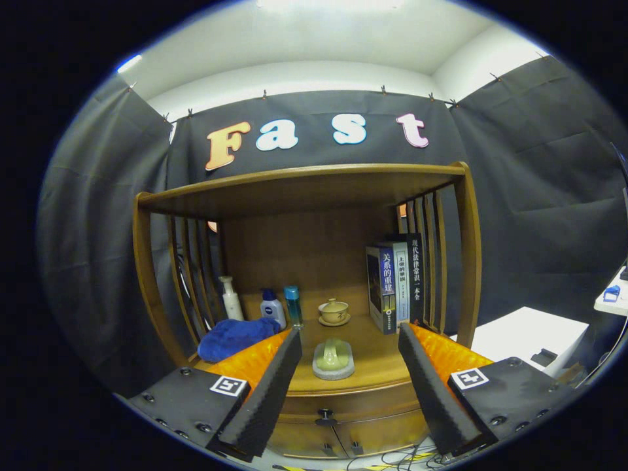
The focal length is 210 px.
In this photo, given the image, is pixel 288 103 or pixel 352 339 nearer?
pixel 352 339

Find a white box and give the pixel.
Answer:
[527, 340]

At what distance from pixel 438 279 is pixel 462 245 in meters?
0.133

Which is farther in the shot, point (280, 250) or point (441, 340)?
point (280, 250)

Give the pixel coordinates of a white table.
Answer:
[622, 297]

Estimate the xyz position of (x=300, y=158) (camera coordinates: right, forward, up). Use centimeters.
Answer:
(-8.3, 108.5, 47.2)

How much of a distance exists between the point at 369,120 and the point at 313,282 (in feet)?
3.641

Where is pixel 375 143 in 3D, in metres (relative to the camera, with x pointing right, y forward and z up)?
(0.326, 1.077, 0.604)

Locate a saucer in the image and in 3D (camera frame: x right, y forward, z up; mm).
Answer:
(328, 324), at (32, 551, -283)

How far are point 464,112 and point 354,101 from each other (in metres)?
0.795

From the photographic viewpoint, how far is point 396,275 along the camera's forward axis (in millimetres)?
446

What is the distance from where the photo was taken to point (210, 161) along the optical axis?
3.633ft

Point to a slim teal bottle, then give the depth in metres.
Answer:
(293, 305), 0.557 metres

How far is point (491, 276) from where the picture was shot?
89.3 centimetres

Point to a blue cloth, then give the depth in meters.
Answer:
(236, 337), 0.414 meters

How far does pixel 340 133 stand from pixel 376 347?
117.2 cm

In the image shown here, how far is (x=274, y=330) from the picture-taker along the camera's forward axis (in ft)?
1.493

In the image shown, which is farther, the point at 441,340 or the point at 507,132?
the point at 507,132

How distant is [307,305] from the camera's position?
63.6 cm

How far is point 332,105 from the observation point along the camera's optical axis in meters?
1.100

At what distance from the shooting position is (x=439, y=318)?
1.196 ft

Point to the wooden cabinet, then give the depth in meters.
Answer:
[308, 196], 0.427 meters

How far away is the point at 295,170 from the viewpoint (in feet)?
0.961
